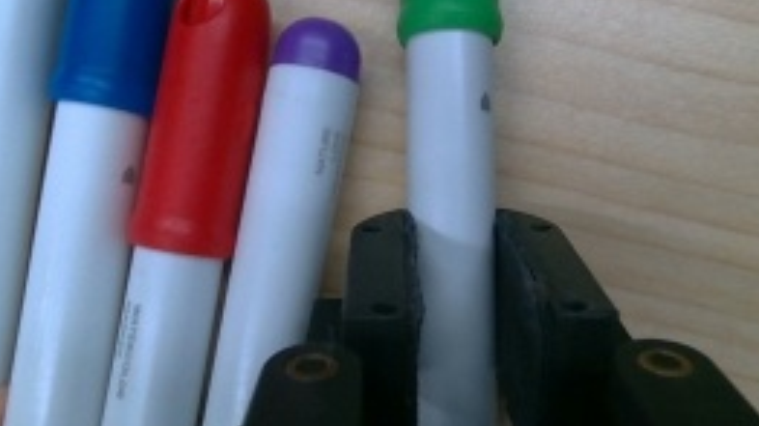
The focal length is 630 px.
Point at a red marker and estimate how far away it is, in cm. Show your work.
Pixel: (212, 68)
Edge pixels: (137, 206), (236, 226)
Apparent size = √((236 - 137)² + (226 - 206)²) = 101 px
Real size ≈ 1.6 cm
Distance = focal length · real size / apparent size = 630 · 1.6 / 101 = 10.0 cm
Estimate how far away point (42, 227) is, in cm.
10.1
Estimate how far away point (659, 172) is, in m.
0.113
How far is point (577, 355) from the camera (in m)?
0.069
